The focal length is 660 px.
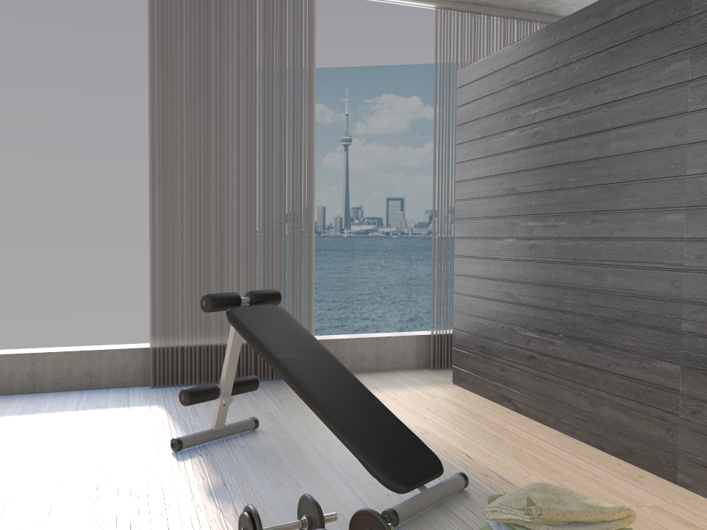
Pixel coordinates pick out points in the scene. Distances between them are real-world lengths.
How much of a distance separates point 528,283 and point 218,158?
2185mm

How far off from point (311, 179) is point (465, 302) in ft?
4.52

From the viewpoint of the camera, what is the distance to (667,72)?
2731 millimetres

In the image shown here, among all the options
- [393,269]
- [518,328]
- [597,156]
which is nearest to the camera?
[597,156]

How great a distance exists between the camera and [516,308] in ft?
12.5

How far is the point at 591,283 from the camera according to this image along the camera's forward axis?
3190 millimetres

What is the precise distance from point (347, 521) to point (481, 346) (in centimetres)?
207

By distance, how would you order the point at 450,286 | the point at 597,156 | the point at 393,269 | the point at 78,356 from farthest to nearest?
1. the point at 393,269
2. the point at 450,286
3. the point at 78,356
4. the point at 597,156

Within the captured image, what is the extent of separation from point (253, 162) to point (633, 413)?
112 inches

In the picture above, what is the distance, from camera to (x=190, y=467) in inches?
114

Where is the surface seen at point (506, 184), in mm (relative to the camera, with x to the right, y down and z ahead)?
(908, -473, 3895)

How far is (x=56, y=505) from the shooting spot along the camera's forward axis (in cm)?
248

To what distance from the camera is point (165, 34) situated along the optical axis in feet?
14.1

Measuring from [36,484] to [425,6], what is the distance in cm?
403

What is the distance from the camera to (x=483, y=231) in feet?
13.6

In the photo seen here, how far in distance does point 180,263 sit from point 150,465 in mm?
1753

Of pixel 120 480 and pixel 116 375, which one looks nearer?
pixel 120 480

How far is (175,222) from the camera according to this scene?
437cm

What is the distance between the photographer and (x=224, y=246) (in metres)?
4.52

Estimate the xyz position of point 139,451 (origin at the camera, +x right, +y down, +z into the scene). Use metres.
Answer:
(-1.00, 0.87, 3.09)

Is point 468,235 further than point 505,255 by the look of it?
Yes

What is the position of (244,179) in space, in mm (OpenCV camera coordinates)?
(-738, -584, 4501)

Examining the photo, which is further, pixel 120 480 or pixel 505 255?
pixel 505 255
